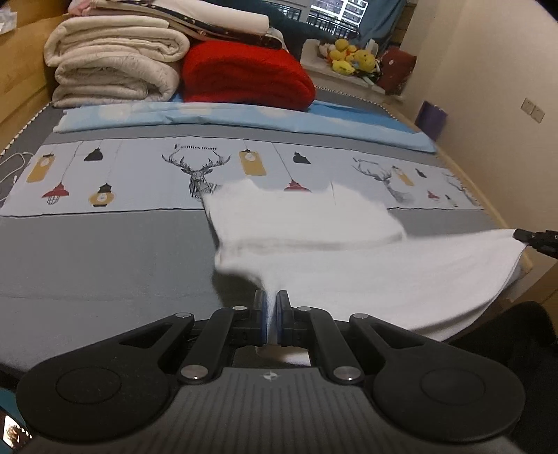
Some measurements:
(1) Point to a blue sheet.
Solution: x=244, y=119
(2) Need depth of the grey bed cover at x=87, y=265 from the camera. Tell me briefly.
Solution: The grey bed cover at x=87, y=265 sits 0.378 meters from the camera.
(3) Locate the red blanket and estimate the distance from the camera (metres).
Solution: x=244, y=73, 0.864 meters
